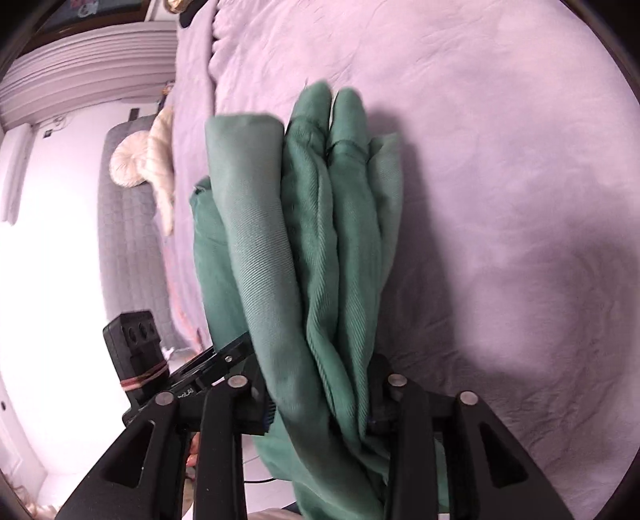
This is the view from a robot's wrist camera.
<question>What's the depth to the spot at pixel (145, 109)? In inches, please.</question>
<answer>56.9 inches</answer>
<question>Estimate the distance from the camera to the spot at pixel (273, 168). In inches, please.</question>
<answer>3.6 inches</answer>
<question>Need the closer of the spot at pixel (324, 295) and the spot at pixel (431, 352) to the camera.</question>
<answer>The spot at pixel (324, 295)</answer>
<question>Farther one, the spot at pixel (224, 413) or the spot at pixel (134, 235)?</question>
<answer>The spot at pixel (134, 235)</answer>
